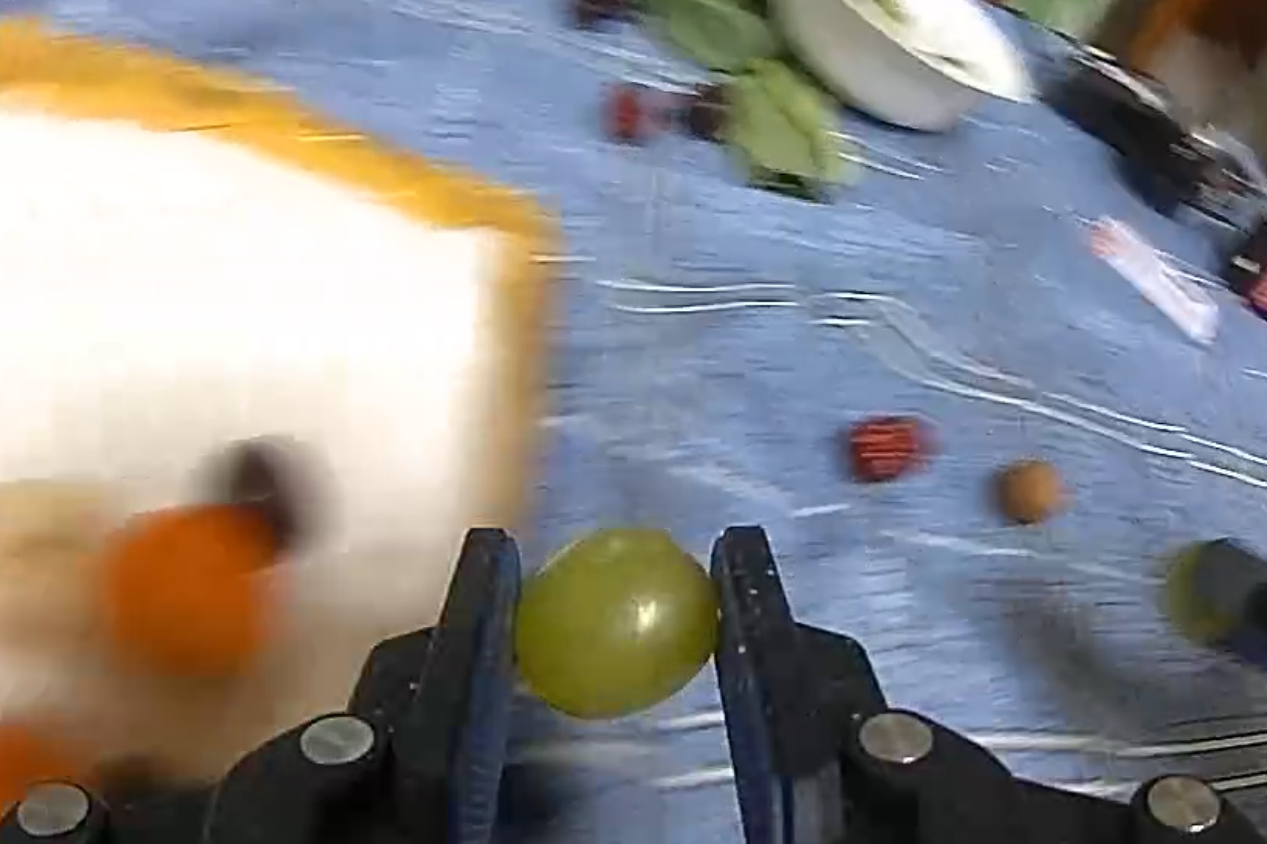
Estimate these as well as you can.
compared to the white bowl seen at (917, 64), the green round fruit seen at (617, 623) is more to the left in this shot.
Against the orange seen at (186, 575), in depth from the camera, the white bowl seen at (917, 64) is farther.
Which way the green round fruit seen at (617, 623) moves to reach the orange seen at (186, 575), left or right in the image: left.
The vertical direction in the picture that takes the green round fruit seen at (617, 623) to the white bowl seen at (917, 64) is up.
Along the image's vertical axis, the orange seen at (186, 575) is displaced from the white bowl seen at (917, 64) in this direction: down.
